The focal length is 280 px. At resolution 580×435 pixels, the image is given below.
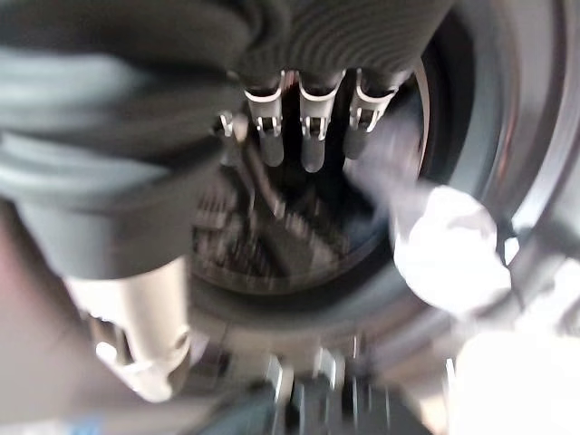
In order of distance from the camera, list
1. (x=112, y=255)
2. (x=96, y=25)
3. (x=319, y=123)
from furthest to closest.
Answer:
(x=319, y=123) > (x=112, y=255) > (x=96, y=25)

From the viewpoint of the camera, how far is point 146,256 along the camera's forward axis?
67 mm

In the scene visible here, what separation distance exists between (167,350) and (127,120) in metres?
0.068

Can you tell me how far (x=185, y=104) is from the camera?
0.052 meters

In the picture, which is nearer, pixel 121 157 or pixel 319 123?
pixel 121 157

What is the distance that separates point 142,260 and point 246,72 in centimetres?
5.2

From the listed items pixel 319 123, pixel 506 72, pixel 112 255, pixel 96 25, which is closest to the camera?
pixel 96 25

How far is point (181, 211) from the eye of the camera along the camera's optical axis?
6.7cm

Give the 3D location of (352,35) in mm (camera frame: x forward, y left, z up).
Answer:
(61, -16, 42)

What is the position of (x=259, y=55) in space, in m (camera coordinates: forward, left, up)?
(0.064, 0.004, 0.039)

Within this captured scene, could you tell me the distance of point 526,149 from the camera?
26.3 centimetres

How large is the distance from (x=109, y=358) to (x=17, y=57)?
0.076 meters

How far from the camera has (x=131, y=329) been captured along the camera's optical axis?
78 mm

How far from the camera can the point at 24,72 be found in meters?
0.042

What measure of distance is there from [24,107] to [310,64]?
0.057 metres

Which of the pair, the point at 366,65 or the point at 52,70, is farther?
the point at 366,65

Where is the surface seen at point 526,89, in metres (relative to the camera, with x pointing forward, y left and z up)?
(0.239, -0.209, 0.120)

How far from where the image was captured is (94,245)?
0.195 ft

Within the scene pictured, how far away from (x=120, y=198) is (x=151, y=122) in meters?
0.015

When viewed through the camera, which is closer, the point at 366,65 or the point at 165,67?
the point at 165,67

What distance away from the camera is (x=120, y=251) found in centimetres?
6.3

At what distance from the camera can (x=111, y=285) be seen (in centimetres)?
6.8
